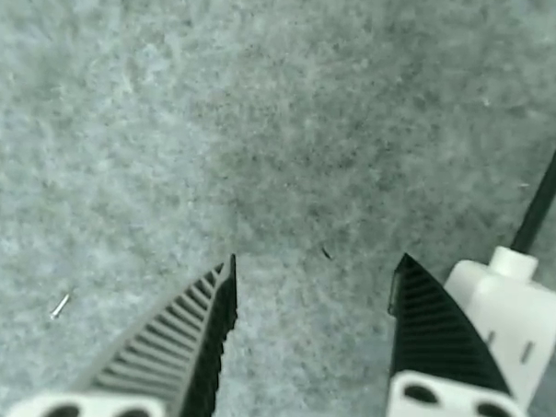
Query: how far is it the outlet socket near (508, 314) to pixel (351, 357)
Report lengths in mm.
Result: 45 mm
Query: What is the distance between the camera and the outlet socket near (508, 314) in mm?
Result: 106 mm
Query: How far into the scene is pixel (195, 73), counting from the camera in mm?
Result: 104 mm
